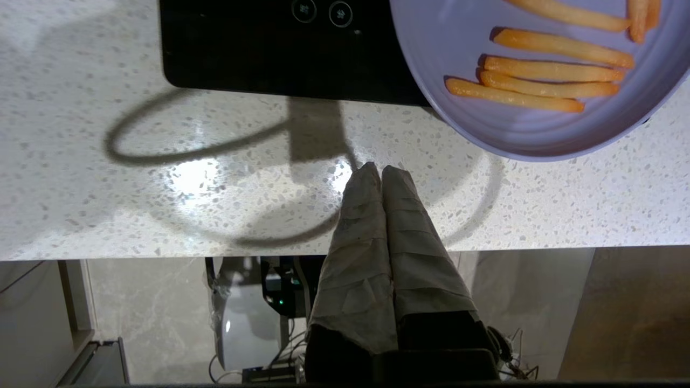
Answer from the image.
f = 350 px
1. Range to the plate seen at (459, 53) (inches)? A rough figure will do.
about 8 in
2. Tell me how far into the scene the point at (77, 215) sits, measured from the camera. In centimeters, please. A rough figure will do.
about 20 cm
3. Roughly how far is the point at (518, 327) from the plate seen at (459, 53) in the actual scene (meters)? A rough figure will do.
about 1.50 m
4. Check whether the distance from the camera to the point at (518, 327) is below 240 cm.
yes
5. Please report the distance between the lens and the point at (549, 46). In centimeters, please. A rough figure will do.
about 21 cm
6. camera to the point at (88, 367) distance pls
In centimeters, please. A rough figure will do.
about 104 cm
